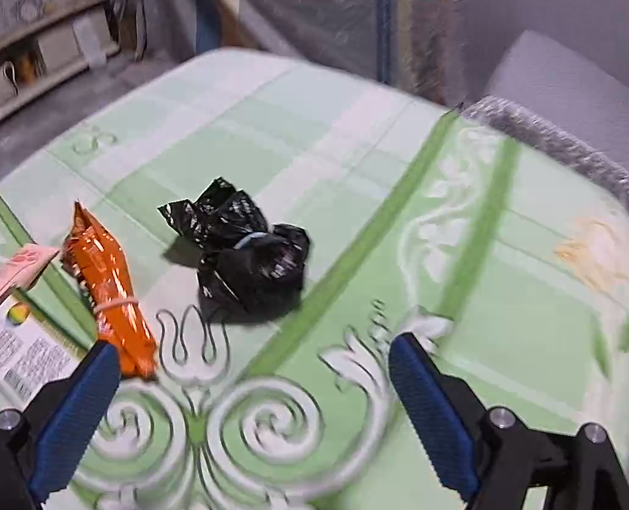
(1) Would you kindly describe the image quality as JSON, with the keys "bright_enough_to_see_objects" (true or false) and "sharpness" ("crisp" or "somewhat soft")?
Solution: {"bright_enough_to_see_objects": true, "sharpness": "somewhat soft"}
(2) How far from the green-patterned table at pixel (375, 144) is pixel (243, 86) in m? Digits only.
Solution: 0.210
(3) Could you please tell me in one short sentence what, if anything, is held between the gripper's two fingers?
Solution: Nothing is held between the gripper's fingers.
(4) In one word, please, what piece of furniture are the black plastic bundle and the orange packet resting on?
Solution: Table
